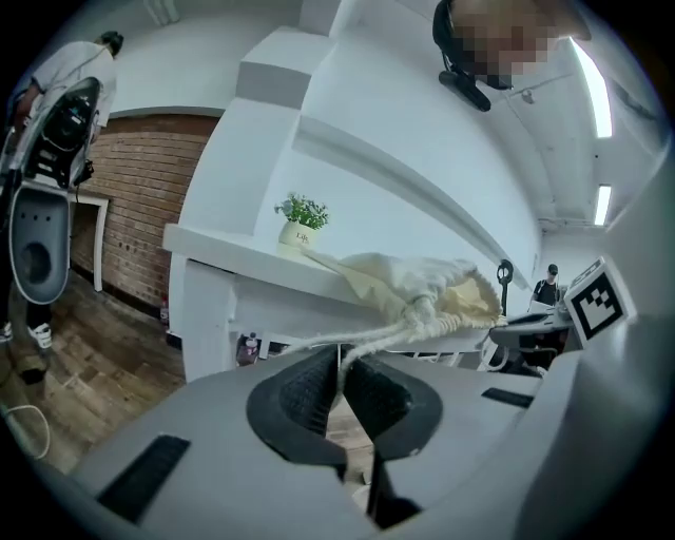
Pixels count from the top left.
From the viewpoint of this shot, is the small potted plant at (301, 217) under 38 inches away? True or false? true
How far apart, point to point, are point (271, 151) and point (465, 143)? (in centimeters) about 175.0 centimeters
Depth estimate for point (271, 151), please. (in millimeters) about 658 millimeters
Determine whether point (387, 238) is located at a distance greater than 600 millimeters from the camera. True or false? true
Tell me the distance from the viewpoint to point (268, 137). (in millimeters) about 640 millimeters
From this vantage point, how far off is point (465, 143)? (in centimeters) about 106.3 centimeters
